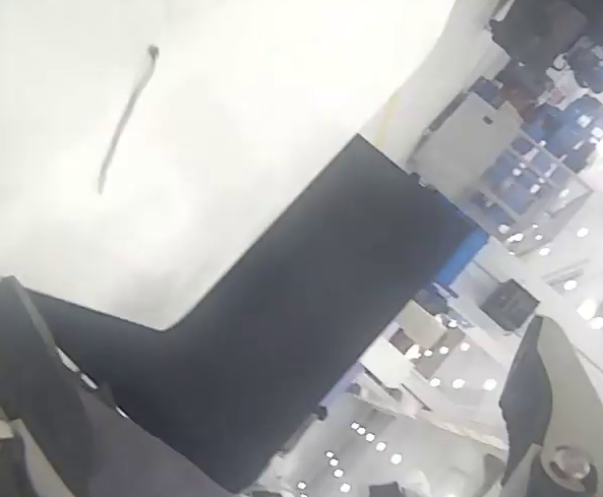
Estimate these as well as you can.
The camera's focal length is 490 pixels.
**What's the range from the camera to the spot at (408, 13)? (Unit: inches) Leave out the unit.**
22.7

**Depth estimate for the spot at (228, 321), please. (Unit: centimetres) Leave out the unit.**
92.7

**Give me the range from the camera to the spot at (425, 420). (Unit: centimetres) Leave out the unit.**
717.2

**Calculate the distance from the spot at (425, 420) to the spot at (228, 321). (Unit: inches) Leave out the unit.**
275.8

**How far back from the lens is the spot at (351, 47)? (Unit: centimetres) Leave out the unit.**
50.7

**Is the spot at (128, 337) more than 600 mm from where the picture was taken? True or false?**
True

